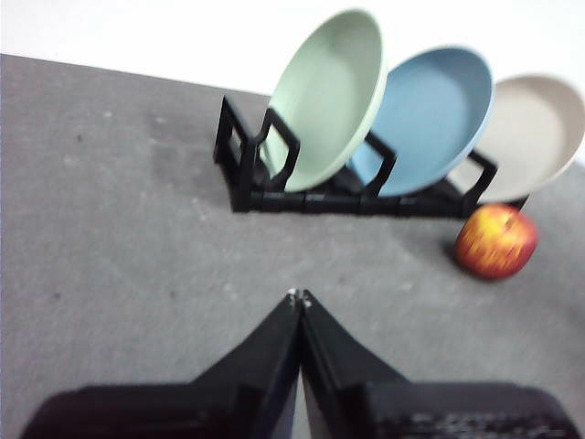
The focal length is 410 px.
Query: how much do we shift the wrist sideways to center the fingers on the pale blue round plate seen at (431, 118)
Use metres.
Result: Right by 0.158 metres.
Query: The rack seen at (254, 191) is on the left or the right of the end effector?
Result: Left.
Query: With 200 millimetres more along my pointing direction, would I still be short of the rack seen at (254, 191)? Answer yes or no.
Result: Yes.
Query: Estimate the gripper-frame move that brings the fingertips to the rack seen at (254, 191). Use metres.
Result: Left by 0.046 metres; down by 0.049 metres; forward by 0.292 metres.
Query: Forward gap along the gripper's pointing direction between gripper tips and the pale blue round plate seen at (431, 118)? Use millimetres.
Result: Approximately 393 millimetres.
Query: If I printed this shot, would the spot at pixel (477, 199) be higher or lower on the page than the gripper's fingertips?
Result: Higher.
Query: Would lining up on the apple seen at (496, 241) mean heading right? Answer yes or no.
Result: Yes.
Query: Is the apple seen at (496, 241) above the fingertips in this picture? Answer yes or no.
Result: Yes.
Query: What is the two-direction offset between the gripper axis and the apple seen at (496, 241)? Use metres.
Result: Right by 0.188 metres; down by 0.086 metres.
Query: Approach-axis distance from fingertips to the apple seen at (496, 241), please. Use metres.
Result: Approximately 0.249 metres.
